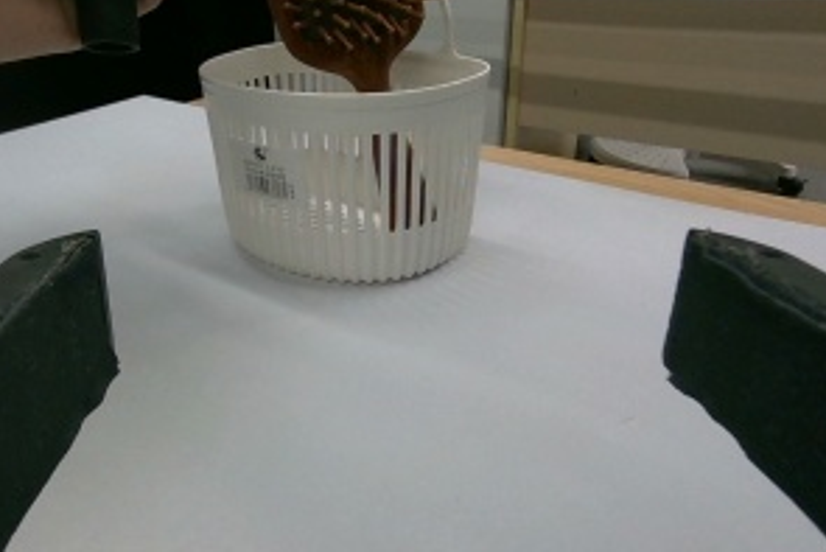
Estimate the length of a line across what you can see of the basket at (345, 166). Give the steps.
Physical size ≈ 14.4 cm
Opposite edges: (221, 191), (484, 120)
Size in the image = √((484 - 221)² + (191 - 120)²) = 272 px
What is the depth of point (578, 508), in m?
0.189
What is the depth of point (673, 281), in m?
0.306
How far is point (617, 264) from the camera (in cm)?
32.4
